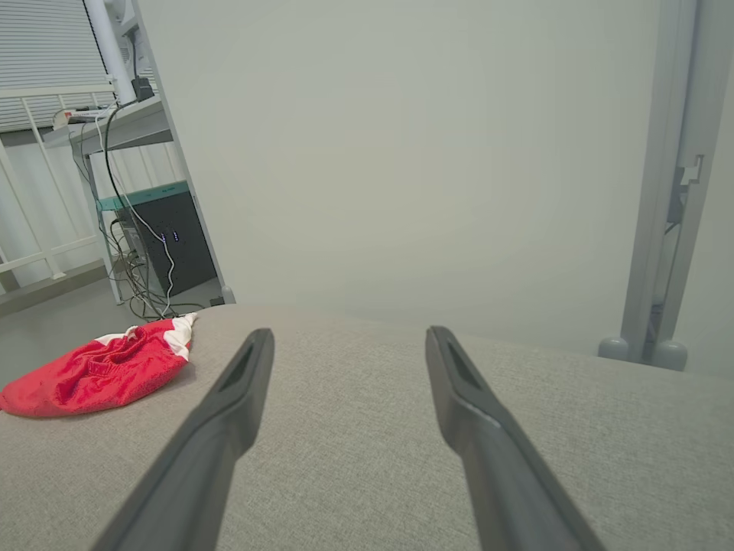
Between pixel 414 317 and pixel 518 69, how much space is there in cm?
43.8

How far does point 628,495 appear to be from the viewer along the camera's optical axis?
202 mm

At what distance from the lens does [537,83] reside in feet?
1.705

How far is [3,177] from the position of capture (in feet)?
5.765

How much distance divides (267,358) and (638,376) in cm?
34.0

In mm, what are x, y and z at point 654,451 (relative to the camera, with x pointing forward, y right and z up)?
(229, 177, -109)

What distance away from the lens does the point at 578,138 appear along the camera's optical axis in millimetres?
518

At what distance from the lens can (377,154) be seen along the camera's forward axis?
675 millimetres

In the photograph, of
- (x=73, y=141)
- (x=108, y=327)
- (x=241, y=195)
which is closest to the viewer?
(x=241, y=195)

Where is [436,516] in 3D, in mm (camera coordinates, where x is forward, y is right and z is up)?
(202, 39, -135)

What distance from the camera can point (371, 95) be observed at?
2.116ft

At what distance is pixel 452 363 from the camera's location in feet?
0.295

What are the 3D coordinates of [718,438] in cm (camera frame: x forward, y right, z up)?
(23.4, 22.3, -10.3)

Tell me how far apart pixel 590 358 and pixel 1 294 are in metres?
2.511

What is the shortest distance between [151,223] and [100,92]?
97.9 cm

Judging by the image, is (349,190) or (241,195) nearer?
(349,190)

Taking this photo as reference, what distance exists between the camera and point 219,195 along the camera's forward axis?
945mm

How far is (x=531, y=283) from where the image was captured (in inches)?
24.15

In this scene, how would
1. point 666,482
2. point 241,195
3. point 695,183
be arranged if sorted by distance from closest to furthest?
point 666,482 → point 695,183 → point 241,195

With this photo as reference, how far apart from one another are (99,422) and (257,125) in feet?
2.143

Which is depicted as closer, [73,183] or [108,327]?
[108,327]

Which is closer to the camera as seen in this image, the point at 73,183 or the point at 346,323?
the point at 346,323

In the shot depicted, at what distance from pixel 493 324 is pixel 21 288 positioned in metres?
2.333
